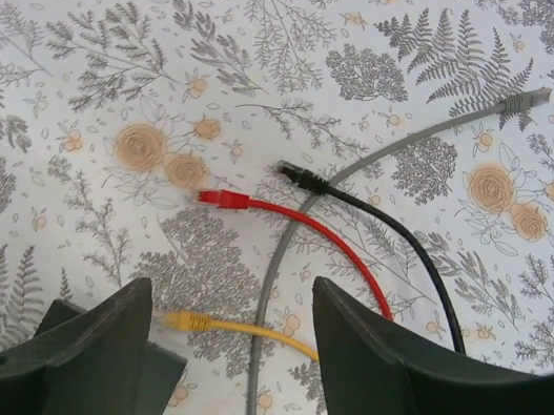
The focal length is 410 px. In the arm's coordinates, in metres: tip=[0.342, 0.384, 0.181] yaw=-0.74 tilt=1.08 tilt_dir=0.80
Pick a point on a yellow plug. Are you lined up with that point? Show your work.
Yellow plug: at (185, 320)
Going straight down, the gripper lands at: (220, 305)
Gap right in the picture ≈ -0.025 m
Gap up in the picture ≈ -0.012 m
Picture right, in the arm's axes = (cos(yaw), sin(yaw)) = (cos(-0.74), sin(-0.74)) = (0.738, -0.674)
Picture up, in the arm's axes = (-sin(yaw), cos(yaw)) = (0.674, 0.738)
Move = gap right · picture right + gap up · picture up = -0.025 · (0.738, -0.674) + (-0.012) · (0.674, 0.738) = (-0.027, 0.008) m
Target = tip + move = (0.342, 0.384) + (-0.027, 0.008) = (0.315, 0.392) m
Length of the move = √((-0.027)² + 0.008²) = 0.028 m
Lined up (within 0.02 m)? 0.028 ≥ 0.02, so no
